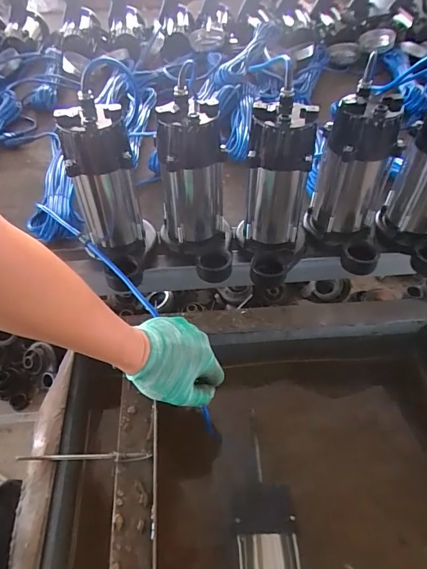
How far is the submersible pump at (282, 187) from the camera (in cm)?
56.1
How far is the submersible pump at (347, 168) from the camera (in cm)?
57.2
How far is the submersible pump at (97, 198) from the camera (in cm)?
54.8
